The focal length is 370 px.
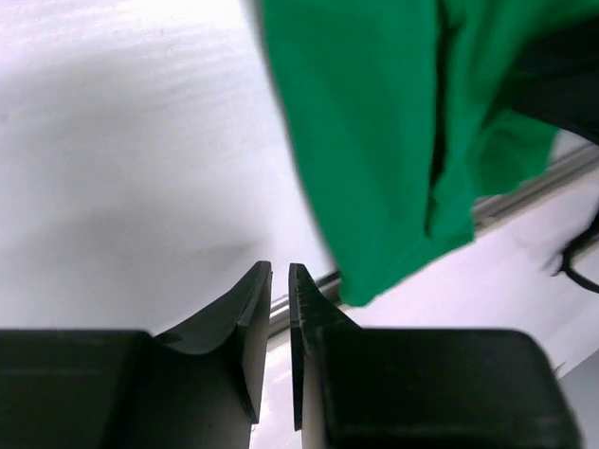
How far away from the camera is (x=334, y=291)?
0.749ft

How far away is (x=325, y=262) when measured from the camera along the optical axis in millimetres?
210

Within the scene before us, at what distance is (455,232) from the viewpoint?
9.70 inches

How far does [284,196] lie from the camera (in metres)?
0.170

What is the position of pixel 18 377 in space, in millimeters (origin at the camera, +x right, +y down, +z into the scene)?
(-24, 13, 31)

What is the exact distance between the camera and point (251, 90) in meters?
0.135

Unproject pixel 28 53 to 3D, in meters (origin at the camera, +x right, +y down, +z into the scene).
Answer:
(-0.073, -0.046, 0.099)

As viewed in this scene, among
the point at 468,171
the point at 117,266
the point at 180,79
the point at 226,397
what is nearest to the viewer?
the point at 226,397

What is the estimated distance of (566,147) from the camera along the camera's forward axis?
27.8cm

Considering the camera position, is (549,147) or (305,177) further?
(549,147)

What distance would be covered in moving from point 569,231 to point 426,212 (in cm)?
23.5

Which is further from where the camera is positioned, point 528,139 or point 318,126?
point 528,139

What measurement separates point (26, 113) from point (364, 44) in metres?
0.119

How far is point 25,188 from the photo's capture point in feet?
0.378

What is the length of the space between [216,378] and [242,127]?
104mm

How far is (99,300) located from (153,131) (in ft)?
0.246

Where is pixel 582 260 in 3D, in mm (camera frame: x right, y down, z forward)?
(323, 41, 426)

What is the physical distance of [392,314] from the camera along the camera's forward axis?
27.8cm

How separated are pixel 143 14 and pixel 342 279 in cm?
16.5

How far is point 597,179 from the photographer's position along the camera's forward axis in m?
0.330

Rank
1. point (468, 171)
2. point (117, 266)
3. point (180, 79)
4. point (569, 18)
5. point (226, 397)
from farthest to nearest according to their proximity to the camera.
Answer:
1. point (468, 171)
2. point (569, 18)
3. point (117, 266)
4. point (180, 79)
5. point (226, 397)

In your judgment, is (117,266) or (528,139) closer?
(117,266)

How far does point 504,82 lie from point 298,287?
0.163 m
